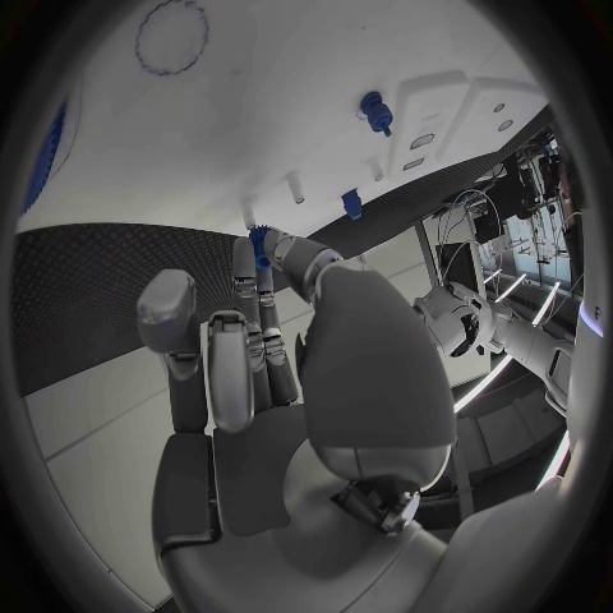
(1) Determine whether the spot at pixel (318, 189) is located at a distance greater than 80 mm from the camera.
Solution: yes
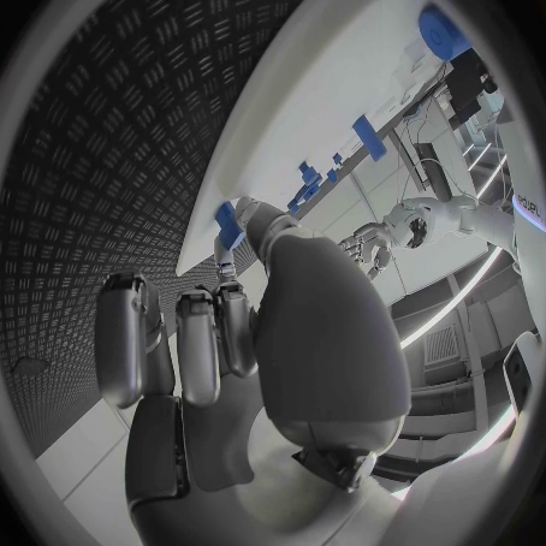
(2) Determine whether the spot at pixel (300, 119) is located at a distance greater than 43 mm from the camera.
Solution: yes
